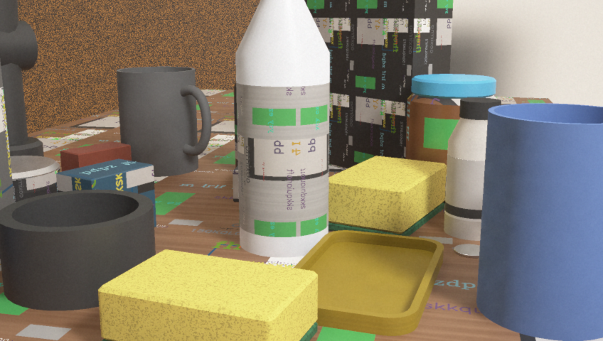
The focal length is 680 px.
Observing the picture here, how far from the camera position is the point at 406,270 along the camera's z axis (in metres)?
0.45

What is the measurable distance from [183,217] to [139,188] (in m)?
0.06

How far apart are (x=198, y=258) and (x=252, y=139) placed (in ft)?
0.38

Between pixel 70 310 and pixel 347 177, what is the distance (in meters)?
0.23

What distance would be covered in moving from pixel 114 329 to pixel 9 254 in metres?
0.10

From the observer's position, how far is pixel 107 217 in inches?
18.45

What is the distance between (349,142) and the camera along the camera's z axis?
2.409 ft

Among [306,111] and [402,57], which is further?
[402,57]

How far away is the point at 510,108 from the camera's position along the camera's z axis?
400 mm

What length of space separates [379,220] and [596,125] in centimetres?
21.1

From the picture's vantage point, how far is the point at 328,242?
0.49m

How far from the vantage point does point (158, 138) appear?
0.70 meters

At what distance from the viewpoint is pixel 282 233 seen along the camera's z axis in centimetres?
47.5

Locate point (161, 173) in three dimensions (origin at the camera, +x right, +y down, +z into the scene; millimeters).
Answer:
(-147, 3, 714)

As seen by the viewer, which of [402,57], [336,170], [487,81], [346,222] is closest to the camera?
[346,222]

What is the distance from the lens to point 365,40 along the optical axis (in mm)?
694

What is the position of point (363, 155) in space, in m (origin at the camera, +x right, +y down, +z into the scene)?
(0.066, -0.015, 0.720)

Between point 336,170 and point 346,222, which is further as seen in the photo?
point 336,170

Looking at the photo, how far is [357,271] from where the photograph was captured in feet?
1.46

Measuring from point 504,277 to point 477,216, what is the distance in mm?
145

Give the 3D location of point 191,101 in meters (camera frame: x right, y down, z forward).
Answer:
(-0.117, -0.073, 0.723)

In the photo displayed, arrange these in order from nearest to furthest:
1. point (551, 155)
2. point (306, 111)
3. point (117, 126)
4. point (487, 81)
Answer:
point (551, 155) < point (306, 111) < point (487, 81) < point (117, 126)

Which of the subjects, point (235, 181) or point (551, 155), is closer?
point (551, 155)
